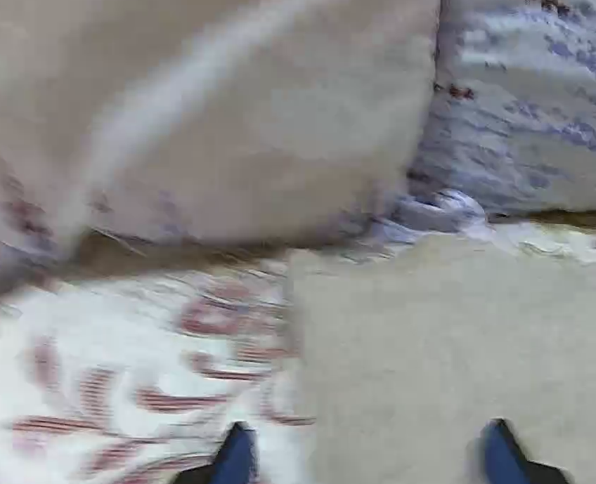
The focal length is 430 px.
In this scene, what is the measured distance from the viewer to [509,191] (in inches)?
10.75

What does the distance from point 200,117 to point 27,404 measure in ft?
0.519

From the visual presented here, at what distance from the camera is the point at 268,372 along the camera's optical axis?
18.3 cm

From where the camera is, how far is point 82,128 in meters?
0.189

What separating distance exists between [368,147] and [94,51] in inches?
6.00

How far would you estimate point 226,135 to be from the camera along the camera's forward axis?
20.5 cm

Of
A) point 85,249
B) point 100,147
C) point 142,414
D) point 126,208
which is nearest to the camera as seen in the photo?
point 142,414

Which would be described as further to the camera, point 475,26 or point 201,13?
point 475,26

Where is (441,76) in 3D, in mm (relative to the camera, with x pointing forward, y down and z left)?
(248, -107, -84)

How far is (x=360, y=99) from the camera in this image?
21.7 centimetres

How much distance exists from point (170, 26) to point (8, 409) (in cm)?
19.2

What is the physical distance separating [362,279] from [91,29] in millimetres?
182

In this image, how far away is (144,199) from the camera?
220 mm

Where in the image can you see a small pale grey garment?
[500, 371]

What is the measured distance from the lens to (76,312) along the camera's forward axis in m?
0.214

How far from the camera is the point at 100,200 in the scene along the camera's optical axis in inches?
8.44

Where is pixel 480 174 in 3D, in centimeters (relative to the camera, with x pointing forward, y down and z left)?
(26.8, -4.9, -11.9)

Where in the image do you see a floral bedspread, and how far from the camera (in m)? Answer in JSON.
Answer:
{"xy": [20, 397], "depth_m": 0.171}
